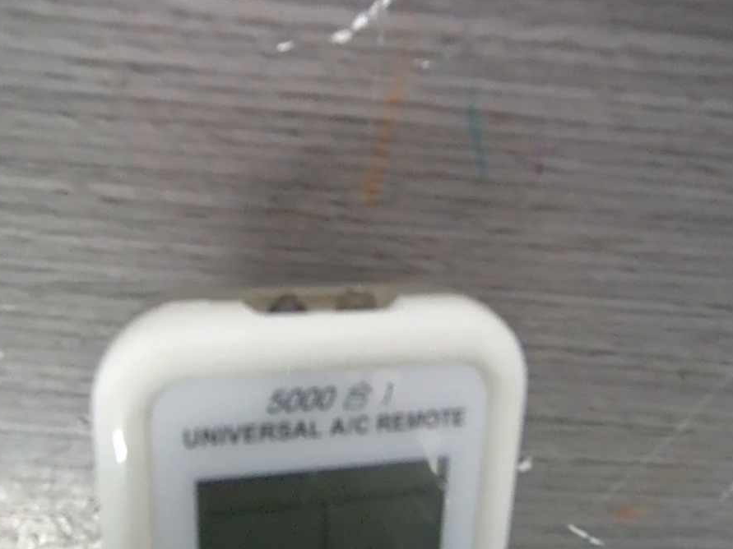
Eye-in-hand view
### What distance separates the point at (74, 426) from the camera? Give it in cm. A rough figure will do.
8 centimeters

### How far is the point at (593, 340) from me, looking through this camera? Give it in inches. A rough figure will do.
4 inches

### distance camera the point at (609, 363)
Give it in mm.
96 millimeters

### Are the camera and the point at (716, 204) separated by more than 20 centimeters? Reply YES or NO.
NO

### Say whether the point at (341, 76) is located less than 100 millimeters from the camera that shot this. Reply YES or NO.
YES

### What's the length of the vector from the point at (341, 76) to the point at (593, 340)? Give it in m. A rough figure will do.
0.06 meters

